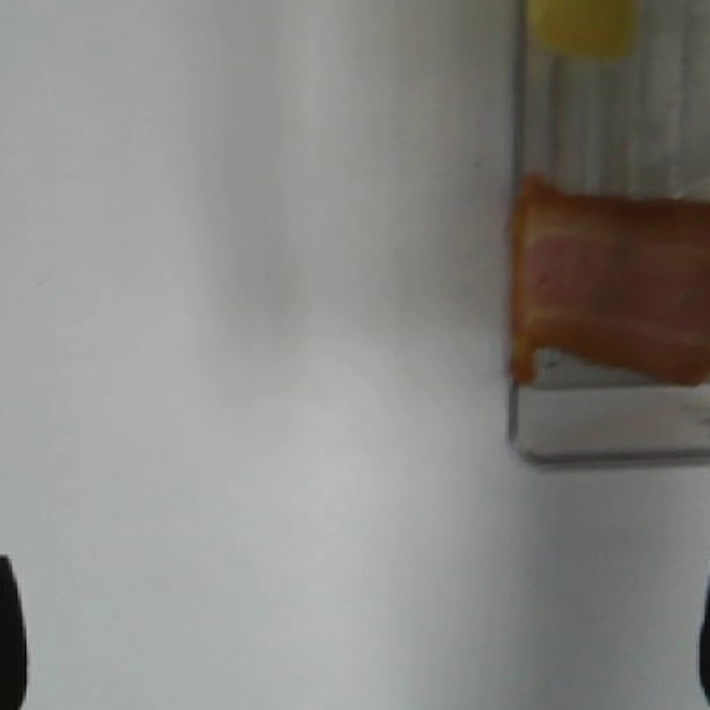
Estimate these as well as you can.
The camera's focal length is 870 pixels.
Operator: Is the bacon strip at a distance of less than 0.27 metres from the tips of the gripper fingers?
Robot: yes
